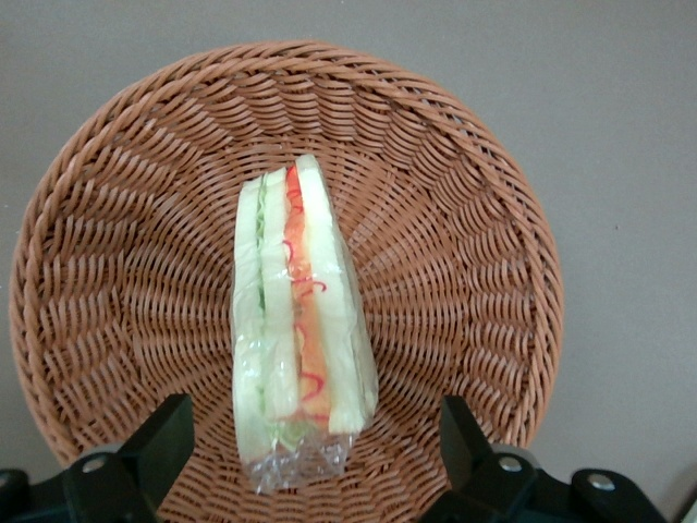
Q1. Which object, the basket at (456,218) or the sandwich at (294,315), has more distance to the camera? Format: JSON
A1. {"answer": "basket"}

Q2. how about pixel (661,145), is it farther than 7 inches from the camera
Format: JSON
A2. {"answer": true}

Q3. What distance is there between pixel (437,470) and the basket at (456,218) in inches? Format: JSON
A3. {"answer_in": 6.0}

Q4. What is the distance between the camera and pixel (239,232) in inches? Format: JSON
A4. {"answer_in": 8.0}

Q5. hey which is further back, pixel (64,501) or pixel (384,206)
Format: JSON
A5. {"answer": "pixel (384,206)"}

